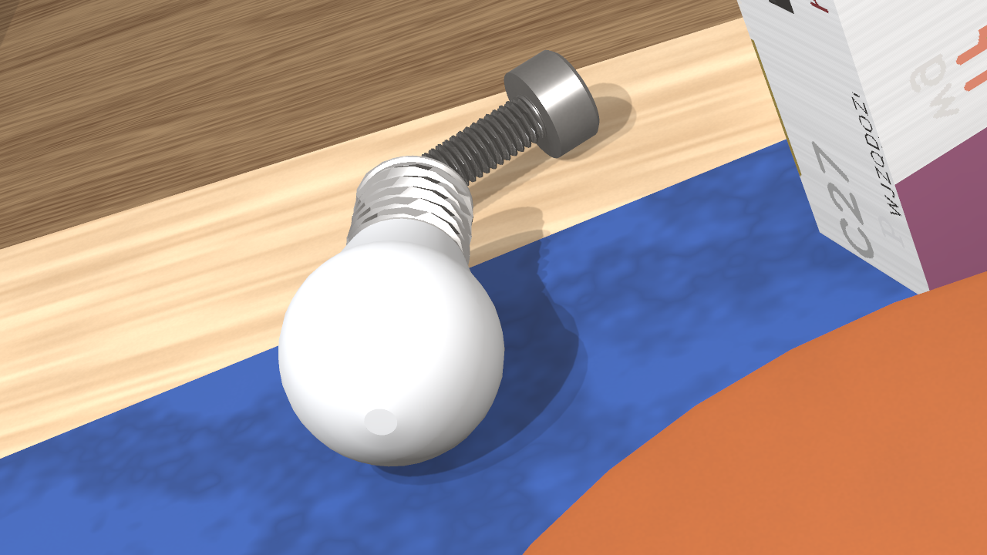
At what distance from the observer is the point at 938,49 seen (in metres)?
0.40

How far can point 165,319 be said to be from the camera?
53.2 centimetres

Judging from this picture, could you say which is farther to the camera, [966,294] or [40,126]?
[40,126]

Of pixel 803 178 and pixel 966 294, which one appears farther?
pixel 803 178

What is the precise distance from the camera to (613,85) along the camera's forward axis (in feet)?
1.78

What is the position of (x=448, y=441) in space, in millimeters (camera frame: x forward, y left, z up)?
(432, 9, -31)

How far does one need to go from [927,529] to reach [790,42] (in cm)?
9.9

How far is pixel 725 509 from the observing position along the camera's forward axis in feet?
1.23

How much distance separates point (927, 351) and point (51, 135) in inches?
74.42

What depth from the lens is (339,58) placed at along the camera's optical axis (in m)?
2.10

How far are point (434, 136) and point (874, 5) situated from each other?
0.592ft

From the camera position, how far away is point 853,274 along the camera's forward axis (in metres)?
0.44

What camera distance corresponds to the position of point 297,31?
218.6 cm

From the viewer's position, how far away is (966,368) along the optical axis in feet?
1.25

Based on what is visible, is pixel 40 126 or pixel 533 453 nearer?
pixel 533 453

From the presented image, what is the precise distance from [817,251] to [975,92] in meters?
0.06

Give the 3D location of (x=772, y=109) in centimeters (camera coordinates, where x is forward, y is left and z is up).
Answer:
(50.7, -6.2, 3.7)

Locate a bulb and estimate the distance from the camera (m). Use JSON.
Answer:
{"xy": [395, 324], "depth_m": 0.420}
